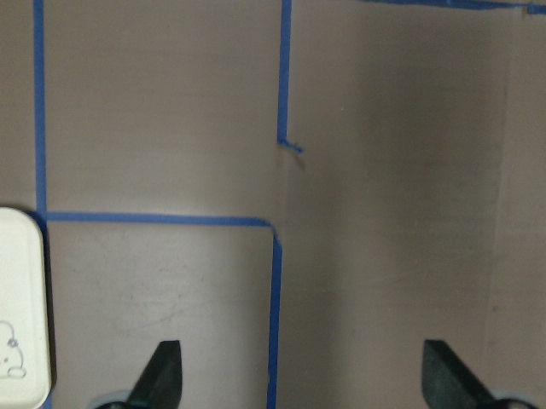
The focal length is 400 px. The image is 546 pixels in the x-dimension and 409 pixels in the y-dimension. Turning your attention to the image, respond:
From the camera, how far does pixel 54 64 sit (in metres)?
0.388

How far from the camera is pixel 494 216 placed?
43.0cm

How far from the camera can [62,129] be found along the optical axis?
15.53 inches

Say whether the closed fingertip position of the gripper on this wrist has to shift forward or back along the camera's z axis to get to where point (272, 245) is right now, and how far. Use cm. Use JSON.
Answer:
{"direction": "forward", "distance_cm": 25.9}

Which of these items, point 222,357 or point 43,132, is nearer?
point 43,132

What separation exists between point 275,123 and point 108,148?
0.170m

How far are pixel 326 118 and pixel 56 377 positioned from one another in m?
0.396

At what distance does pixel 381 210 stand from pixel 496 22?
22.8 cm

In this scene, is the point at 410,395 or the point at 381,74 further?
the point at 410,395

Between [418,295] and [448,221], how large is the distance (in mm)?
86

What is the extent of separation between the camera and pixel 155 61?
39.3 centimetres

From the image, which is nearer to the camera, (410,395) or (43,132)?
(43,132)

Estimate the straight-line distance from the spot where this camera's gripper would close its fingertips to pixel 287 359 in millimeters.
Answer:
294

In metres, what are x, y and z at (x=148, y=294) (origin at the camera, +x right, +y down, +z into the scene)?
(-0.134, 0.093, 0.416)

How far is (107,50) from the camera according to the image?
38.9 centimetres

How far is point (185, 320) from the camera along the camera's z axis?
0.422 meters

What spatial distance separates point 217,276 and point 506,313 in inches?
12.75

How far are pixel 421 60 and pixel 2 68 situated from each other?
1.374 feet

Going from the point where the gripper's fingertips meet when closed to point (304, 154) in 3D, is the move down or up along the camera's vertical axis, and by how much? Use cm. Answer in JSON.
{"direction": "up", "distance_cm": 11.1}

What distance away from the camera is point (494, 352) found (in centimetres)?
44.7

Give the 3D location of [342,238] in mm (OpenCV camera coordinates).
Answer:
(72, 34, 422)

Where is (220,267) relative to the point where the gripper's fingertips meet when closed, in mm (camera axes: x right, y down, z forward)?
(-70, 7, 258)

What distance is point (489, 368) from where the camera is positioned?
44.9 cm

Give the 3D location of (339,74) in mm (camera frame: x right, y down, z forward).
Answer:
(66, -135, 405)

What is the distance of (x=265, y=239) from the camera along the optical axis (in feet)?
1.370
